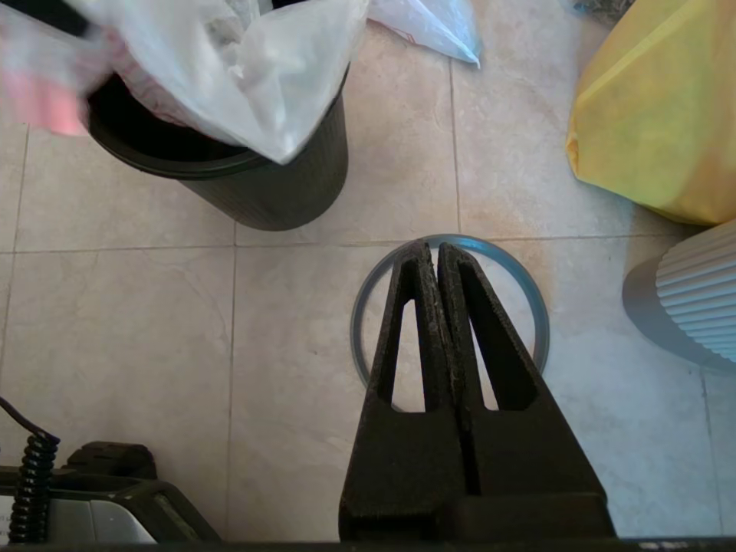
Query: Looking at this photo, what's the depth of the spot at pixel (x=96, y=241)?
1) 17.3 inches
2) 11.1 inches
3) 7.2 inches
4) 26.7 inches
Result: 4
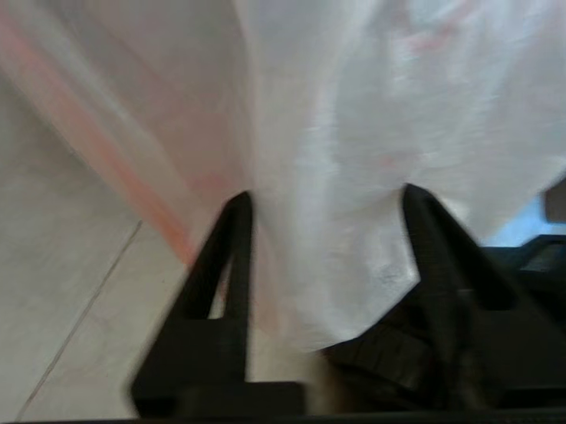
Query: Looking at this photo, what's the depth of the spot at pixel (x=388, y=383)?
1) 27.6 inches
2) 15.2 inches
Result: 2
